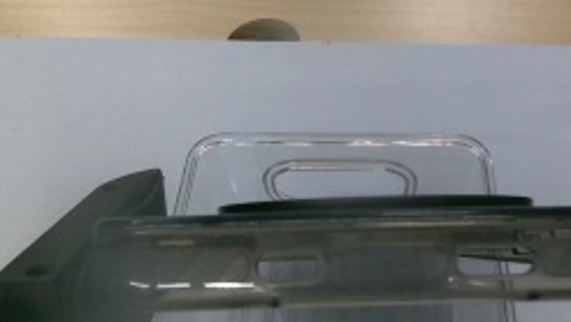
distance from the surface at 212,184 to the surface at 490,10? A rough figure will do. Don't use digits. Twenty-five centimetres.
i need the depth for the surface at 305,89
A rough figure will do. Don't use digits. Twenty-eight centimetres.
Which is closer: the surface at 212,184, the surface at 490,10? The surface at 212,184.
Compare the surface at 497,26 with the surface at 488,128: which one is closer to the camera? The surface at 488,128.
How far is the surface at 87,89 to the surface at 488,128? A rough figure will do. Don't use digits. Twenty-three centimetres.
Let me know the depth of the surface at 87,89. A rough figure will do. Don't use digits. Thirty centimetres.
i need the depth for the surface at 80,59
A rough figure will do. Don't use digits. Thirty-two centimetres.
